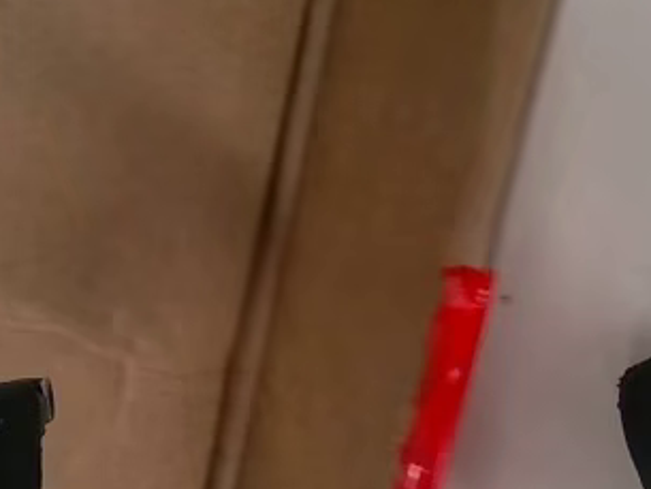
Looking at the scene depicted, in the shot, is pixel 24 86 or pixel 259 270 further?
pixel 259 270

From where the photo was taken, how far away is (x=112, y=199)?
12.4cm

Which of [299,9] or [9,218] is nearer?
[9,218]

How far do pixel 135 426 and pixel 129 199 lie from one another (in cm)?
4.0

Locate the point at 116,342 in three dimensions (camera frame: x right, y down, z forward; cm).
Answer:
(-3.3, 1.5, 13.3)

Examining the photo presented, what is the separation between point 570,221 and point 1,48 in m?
0.07

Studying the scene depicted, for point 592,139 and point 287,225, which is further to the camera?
point 287,225

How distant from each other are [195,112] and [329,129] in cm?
2.3

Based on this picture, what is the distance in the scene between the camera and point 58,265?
12.0cm

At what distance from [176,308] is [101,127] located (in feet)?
0.12

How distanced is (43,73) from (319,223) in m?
0.05

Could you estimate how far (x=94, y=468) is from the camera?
0.14 metres

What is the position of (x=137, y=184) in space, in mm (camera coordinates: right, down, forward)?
(-28, -9, 127)

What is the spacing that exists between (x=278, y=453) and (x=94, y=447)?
0.102 feet

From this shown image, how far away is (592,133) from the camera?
0.11 meters

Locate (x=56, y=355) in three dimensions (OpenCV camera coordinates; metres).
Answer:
(-0.040, 0.016, 0.125)

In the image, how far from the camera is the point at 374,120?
5.25 inches

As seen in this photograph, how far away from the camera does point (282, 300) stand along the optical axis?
15.0 cm

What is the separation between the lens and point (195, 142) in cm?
13.4

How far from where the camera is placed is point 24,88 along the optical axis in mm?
108

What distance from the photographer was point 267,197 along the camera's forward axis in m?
0.15
